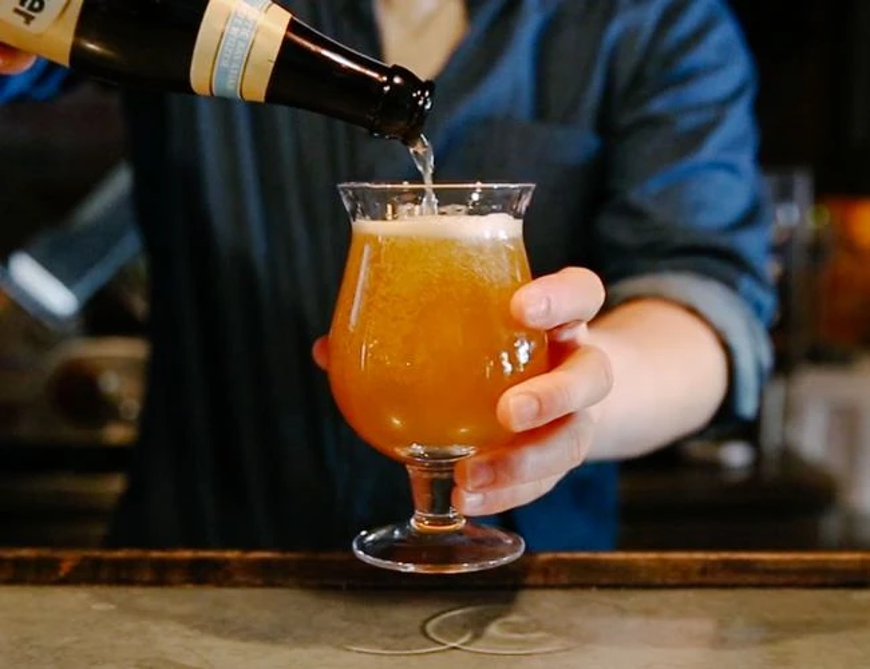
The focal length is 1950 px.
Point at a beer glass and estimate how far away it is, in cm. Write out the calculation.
Pixel: (431, 352)
Opposite edges: (431, 571), (434, 186)
Apparent span = sqrt((434 - 431)^2 + (571 - 186)^2) = 385 px
Real span: about 15.2 cm
Distance = focal length * real span / apparent span = 1950 * 15.2 / 385 = 77.0 cm
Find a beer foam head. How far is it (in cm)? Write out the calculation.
Pixel: (445, 226)
Opposite edges: (354, 226), (521, 226)
Apparent span = 521 - 354 = 167 px
Real span: about 6.6 cm
Distance = focal length * real span / apparent span = 1950 * 6.6 / 167 = 77.1 cm
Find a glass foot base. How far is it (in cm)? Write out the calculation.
Pixel: (438, 549)
Opposite edges: (354, 549), (525, 549)
Apparent span = 525 - 354 = 171 px
Real span: about 7.1 cm
Distance = focal length * real span / apparent span = 1950 * 7.1 / 171 = 81.0 cm
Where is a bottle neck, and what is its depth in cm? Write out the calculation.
Pixel: (348, 86)
Opposite edges: (277, 58), (426, 117)
Apparent span = sqrt((426 - 277)^2 + (117 - 58)^2) = 160 px
Real span: about 6.6 cm
Distance = focal length * real span / apparent span = 1950 * 6.6 / 160 = 80.4 cm
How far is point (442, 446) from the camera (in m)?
0.77
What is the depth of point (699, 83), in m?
0.99
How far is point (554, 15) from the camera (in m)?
1.02
